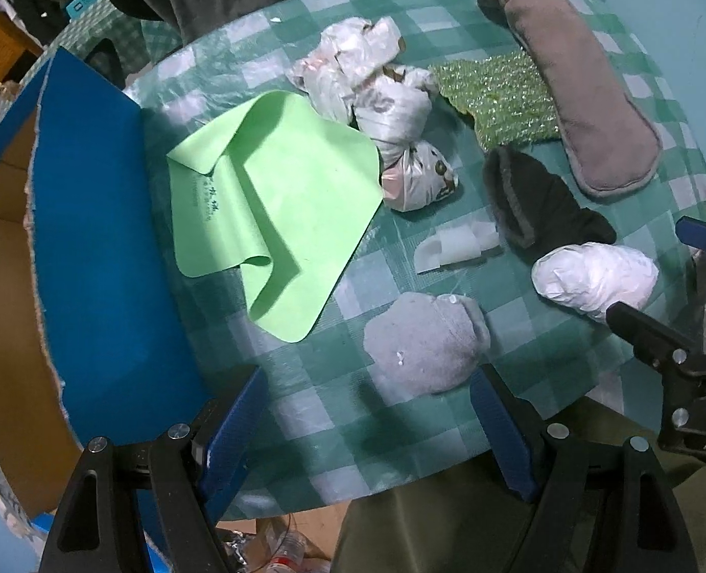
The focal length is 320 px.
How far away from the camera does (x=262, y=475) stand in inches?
7.10

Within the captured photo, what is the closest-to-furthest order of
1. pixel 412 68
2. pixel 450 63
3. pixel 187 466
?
pixel 187 466, pixel 412 68, pixel 450 63

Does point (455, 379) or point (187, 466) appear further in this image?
point (455, 379)

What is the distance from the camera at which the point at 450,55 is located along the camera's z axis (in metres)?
0.178

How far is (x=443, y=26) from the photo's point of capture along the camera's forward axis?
17.8cm

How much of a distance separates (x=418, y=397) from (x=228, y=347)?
120 mm

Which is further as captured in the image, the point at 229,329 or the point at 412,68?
the point at 229,329

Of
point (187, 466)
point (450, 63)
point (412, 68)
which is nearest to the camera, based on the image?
point (187, 466)

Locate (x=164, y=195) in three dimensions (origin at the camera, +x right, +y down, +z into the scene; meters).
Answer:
(-0.134, -0.063, 0.186)

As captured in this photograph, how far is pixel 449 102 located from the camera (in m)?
0.177

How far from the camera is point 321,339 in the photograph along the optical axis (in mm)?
180

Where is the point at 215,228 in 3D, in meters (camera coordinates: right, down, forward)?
(-0.087, -0.036, 0.182)

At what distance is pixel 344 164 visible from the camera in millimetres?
178

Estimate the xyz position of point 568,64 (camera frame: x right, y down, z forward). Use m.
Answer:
(0.141, -0.148, 0.131)

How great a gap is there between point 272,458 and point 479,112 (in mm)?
258

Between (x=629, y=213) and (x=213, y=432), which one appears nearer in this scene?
(x=213, y=432)

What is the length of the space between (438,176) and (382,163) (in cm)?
3.1

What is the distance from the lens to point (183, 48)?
0.186m

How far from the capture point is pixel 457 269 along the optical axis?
177mm

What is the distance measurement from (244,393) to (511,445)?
0.269 feet

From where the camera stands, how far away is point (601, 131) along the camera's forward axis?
0.143m

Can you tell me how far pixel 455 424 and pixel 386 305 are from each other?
0.087m

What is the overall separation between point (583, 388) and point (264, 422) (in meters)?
0.221
